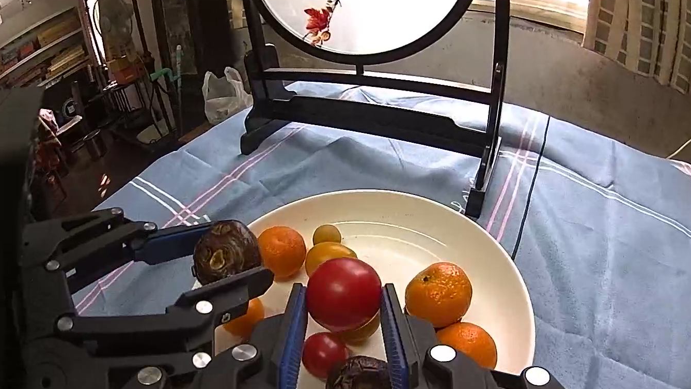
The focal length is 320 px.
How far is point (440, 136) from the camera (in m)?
0.362
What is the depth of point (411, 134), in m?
0.380
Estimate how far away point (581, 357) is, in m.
0.174
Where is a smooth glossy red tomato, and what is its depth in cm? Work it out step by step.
Location: (343, 293)
Opposite edges: (306, 294), (380, 294)
Apparent span = 380 - 306 = 74 px
True span ≈ 2.7 cm
Distance = focal length × true span / apparent span = 320 × 2.7 / 74 = 11.7 cm
